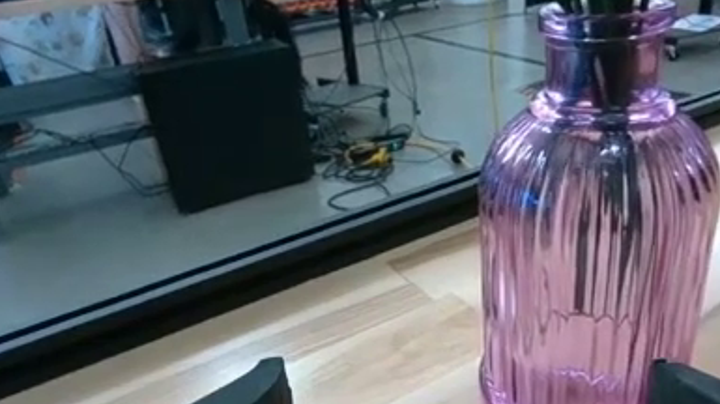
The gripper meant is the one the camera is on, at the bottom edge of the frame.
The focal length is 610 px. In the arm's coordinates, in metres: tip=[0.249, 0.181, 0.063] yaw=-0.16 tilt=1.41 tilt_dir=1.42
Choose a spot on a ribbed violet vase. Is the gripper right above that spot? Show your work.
Ribbed violet vase: at (597, 174)
Spot straight below the gripper: below the picture
Gap right in the picture ≈ 0.033 m
Gap up in the picture ≈ 0.049 m
Picture right, in the arm's axes = (cos(yaw), sin(yaw)) = (cos(-0.16), sin(-0.16)) = (0.987, -0.159)
Picture up, in the arm's axes = (-sin(yaw), cos(yaw)) = (0.159, 0.987)
Move = gap right * picture right + gap up * picture up = 0.033 * (0.987, -0.159) + 0.049 * (0.159, 0.987) = (0.040, 0.043) m
Goal = tip + move = (0.249, 0.181) + (0.040, 0.043) = (0.289, 0.224) m
Distance to move = sqrt(0.040^2 + 0.043^2) = 0.059 m
Lined up (within 0.02 m)? 0.059 >= 0.02, so no
